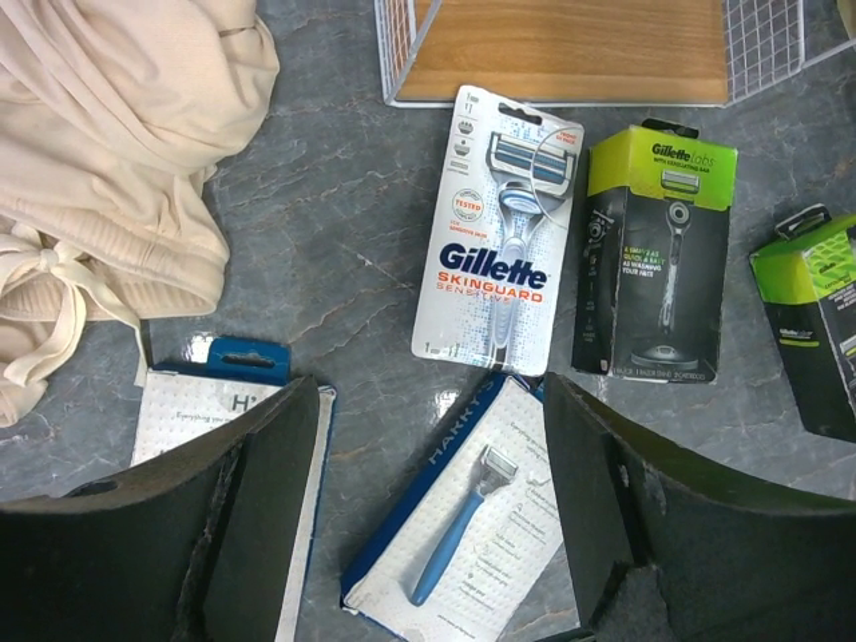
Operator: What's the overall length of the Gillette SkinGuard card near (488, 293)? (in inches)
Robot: Roughly 7.7 in.
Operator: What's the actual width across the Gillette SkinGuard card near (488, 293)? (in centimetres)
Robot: Roughly 10.2 cm.
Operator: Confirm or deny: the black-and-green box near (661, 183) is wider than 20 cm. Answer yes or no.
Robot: No.
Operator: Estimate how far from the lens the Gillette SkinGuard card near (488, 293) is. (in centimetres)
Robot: Roughly 37.9 cm.
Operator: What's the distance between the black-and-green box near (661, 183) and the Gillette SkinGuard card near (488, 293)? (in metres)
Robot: Roughly 0.151 m.
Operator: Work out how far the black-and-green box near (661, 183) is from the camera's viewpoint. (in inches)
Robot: Roughly 15.1 in.
